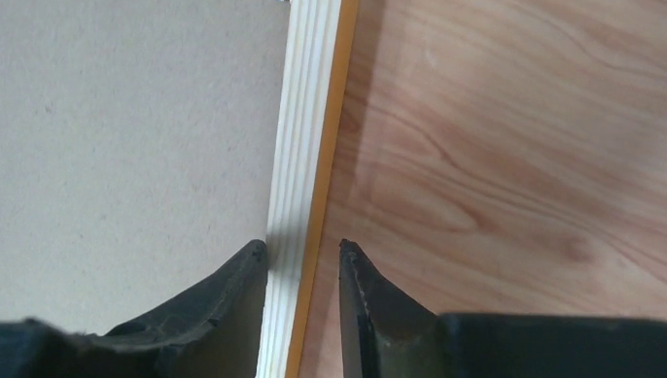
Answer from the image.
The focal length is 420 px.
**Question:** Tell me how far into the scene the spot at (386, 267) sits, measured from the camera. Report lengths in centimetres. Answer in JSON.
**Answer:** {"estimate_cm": 15.6}

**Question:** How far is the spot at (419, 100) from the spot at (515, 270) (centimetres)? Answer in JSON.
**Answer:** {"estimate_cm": 6.6}

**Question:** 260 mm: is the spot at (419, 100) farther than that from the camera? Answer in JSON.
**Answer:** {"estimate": false}

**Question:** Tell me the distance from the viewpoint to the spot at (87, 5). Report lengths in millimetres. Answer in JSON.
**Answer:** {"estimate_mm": 155}

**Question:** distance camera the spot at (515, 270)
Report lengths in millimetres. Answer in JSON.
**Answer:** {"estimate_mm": 142}

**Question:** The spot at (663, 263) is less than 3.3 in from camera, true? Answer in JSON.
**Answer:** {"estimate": false}

